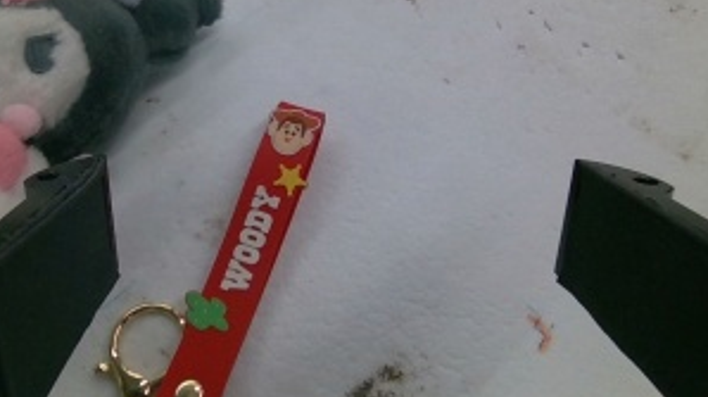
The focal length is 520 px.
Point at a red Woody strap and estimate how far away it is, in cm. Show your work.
Position in the image: (224, 305)
Opposite edges: (214, 266), (265, 286)
Apparent span = sqrt((265 - 214)**2 + (286 - 266)**2) = 55 px
Physical span ~ 1.6 cm
Distance = focal length * physical span / apparent span = 520 * 1.6 / 55 = 15.1 cm
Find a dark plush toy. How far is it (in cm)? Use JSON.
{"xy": [53, 24], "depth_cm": 14.1}
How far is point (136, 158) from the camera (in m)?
0.180
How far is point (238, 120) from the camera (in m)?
0.188
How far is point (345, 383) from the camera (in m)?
0.150
